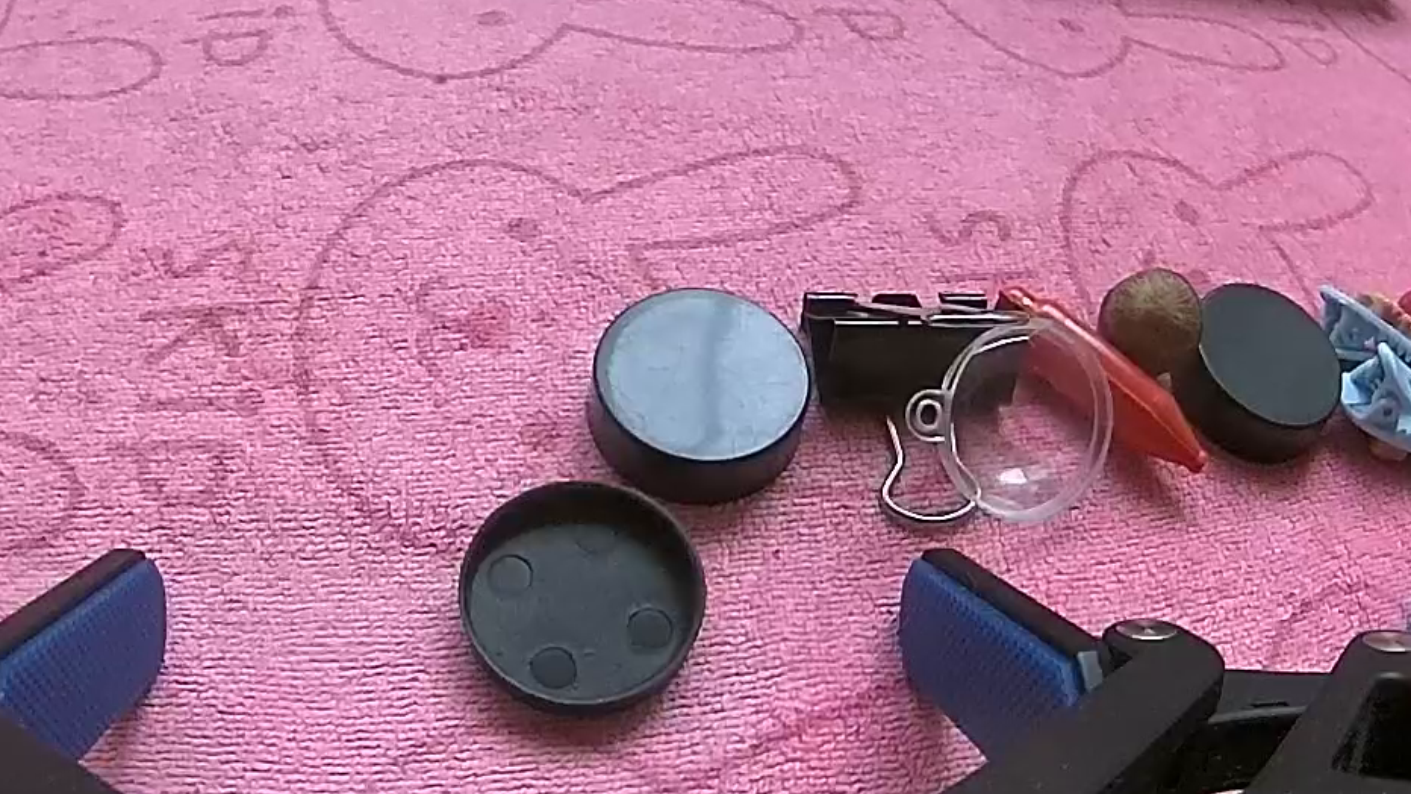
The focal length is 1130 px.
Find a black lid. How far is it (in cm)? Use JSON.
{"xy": [583, 584], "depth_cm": 15.3}
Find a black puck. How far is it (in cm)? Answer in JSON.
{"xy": [1264, 379], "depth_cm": 17.1}
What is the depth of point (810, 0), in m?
0.253
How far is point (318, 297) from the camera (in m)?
0.194
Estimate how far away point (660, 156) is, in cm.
21.7
